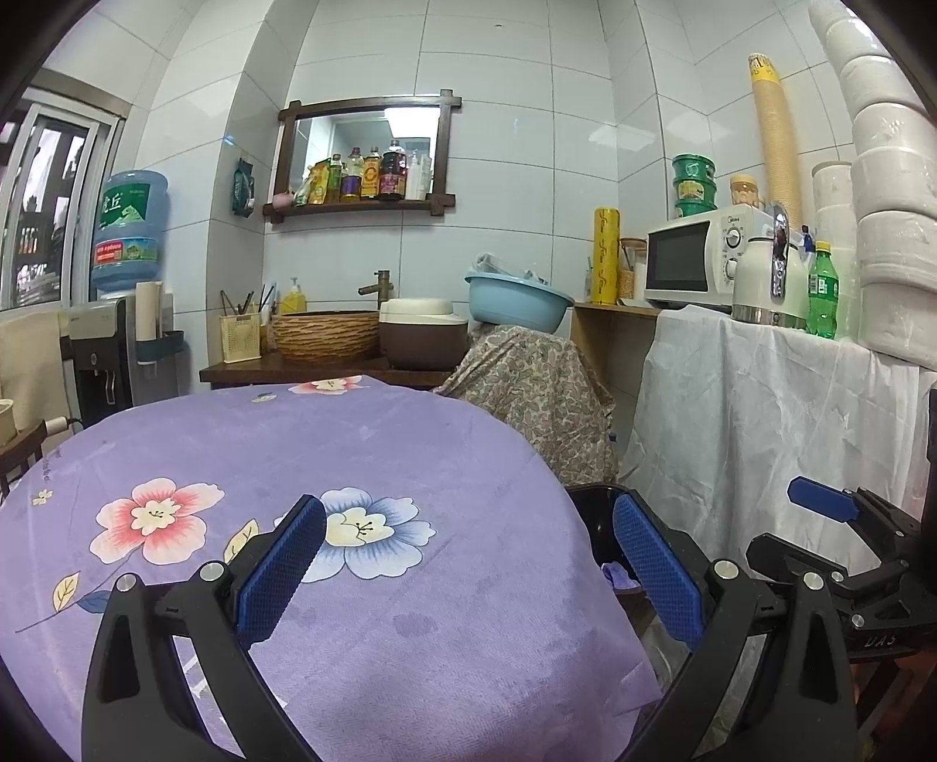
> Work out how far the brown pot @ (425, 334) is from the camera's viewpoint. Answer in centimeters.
89.1 centimeters
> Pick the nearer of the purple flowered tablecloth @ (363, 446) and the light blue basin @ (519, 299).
the purple flowered tablecloth
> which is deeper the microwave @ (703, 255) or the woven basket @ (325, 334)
the woven basket
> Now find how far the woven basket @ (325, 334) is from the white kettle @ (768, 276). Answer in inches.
40.7 inches
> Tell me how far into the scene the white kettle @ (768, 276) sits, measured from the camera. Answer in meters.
0.434 meters
